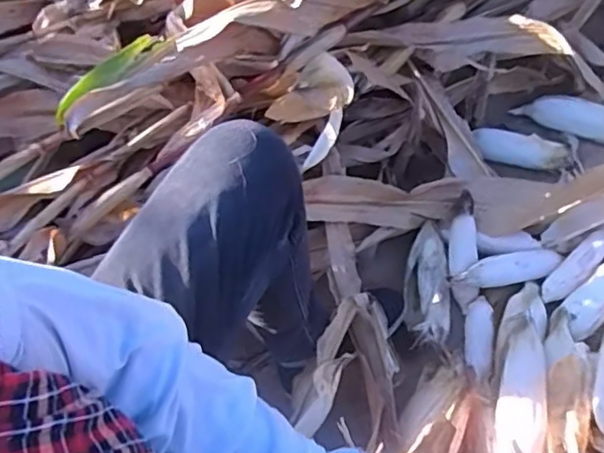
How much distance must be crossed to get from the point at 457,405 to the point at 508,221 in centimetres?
35.7

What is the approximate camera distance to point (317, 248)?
1039 millimetres

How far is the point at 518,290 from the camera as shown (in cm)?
100.1

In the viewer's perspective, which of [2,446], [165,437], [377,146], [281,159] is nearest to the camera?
[2,446]

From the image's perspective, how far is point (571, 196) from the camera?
95.9 cm

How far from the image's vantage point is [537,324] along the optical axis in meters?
0.94

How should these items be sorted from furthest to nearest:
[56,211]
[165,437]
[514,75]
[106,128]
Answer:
1. [514,75]
2. [106,128]
3. [56,211]
4. [165,437]

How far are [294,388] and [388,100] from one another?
564 millimetres

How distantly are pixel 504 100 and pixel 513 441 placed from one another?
27.68 inches

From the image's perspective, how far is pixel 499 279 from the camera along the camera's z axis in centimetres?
99.3

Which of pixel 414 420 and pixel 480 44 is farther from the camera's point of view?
pixel 480 44

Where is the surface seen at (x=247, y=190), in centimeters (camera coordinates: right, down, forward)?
(-5.4, -3.5, 59.2)

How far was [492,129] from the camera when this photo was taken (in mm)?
1188

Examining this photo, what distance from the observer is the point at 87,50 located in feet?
3.12

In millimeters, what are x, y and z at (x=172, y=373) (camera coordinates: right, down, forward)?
(-95, 108, 440)

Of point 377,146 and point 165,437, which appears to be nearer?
point 165,437

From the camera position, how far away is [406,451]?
0.77 m

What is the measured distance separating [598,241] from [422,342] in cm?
33.8

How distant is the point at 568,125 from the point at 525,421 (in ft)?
2.12

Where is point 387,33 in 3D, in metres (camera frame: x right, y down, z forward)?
(0.147, -0.332, 1.030)

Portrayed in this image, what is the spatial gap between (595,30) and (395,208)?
2.149 feet

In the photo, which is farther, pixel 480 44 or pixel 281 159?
pixel 480 44

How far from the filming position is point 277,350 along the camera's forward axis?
0.88m
